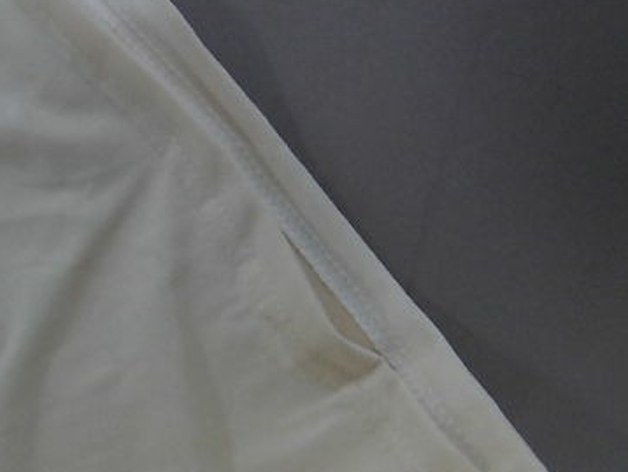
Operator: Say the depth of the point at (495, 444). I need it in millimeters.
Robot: roughly 249 mm
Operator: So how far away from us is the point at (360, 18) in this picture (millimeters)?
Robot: roughly 265 mm
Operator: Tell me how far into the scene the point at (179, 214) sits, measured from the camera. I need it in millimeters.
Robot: roughly 256 mm
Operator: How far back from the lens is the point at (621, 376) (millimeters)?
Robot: roughly 257 mm
